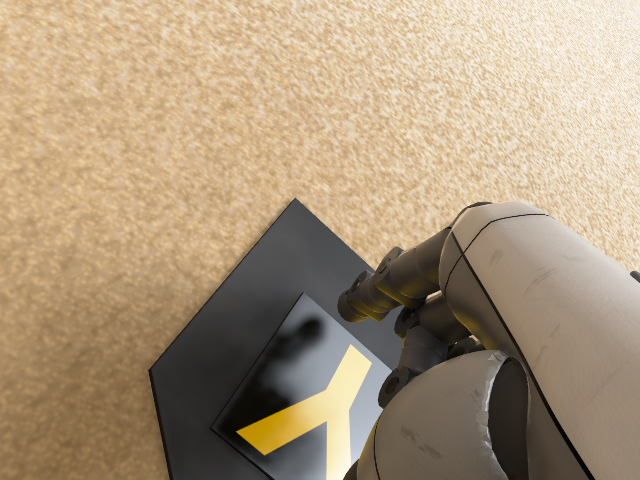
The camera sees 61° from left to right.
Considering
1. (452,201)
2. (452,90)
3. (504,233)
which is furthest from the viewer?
(452,90)

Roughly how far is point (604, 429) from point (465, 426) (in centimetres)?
2.5

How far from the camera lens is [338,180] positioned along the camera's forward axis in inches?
11.15

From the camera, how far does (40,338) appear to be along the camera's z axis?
174 mm

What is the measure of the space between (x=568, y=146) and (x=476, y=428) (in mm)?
423

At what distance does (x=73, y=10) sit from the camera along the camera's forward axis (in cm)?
24.0

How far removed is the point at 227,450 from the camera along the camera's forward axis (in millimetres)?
186

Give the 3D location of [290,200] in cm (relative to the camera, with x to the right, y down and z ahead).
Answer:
(-1.4, -1.9, 25.9)

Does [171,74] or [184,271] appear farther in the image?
[171,74]

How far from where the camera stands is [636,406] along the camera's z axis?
0.072 metres

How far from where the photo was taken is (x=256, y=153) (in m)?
0.261

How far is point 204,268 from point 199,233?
0.016 m

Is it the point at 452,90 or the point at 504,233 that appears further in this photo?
the point at 452,90

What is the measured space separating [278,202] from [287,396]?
9.1cm

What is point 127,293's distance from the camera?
0.196 meters

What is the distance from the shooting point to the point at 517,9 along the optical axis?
21.18 inches

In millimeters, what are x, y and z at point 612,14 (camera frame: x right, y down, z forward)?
(388, -299, 720)

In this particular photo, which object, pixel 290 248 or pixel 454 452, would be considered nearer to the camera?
pixel 454 452

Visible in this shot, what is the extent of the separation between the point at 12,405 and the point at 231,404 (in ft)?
0.224

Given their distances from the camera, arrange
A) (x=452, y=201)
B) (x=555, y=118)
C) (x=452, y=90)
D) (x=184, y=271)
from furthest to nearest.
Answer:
1. (x=555, y=118)
2. (x=452, y=90)
3. (x=452, y=201)
4. (x=184, y=271)

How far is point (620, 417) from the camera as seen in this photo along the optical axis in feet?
0.237

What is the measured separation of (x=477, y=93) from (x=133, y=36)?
261 mm

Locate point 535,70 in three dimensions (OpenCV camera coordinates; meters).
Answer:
(0.196, -0.154, 0.493)
